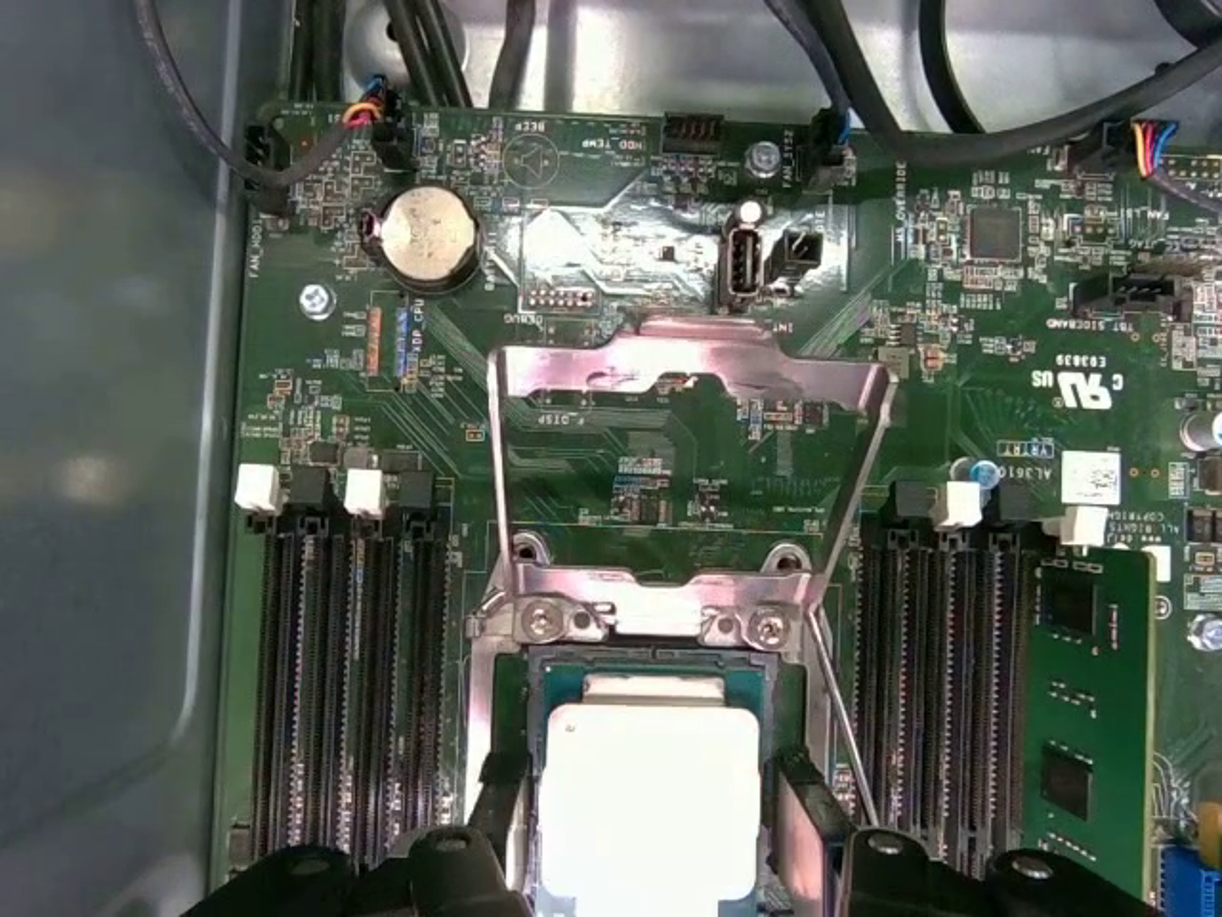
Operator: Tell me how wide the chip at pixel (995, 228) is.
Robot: 11 millimeters
